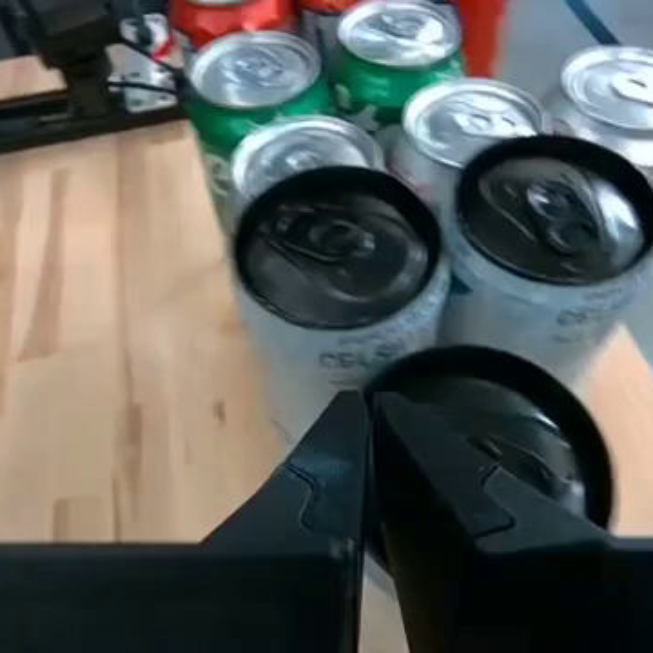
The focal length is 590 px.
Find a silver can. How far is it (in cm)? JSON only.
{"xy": [552, 227], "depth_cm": 14.9}
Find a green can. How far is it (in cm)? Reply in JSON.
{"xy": [258, 80], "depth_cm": 24.7}
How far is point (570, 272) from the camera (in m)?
0.143
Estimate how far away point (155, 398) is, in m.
0.465
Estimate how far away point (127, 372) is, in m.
0.479
